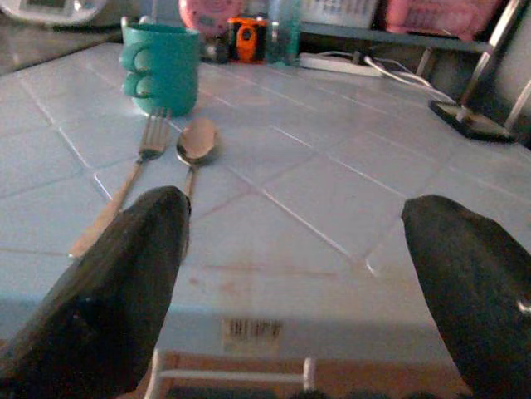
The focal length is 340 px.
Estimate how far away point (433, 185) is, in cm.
30.7
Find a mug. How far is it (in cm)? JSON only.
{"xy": [159, 56], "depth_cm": 33.7}
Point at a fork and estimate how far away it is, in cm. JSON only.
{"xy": [153, 141], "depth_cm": 31.3}
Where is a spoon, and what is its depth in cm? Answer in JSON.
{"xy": [196, 143], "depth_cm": 30.4}
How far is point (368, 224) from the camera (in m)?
0.242
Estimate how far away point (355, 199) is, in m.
0.270
